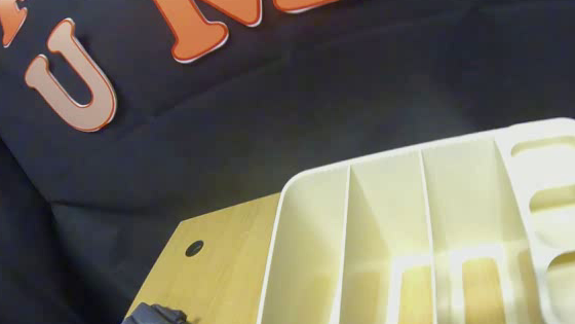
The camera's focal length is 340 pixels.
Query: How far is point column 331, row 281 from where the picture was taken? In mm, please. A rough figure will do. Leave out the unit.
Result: 369
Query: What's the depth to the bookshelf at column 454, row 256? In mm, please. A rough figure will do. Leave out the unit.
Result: 343
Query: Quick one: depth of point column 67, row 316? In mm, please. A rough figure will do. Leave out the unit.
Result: 756
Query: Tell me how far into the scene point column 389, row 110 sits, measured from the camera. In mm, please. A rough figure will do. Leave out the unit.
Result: 531
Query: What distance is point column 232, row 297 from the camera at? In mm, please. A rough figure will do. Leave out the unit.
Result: 496
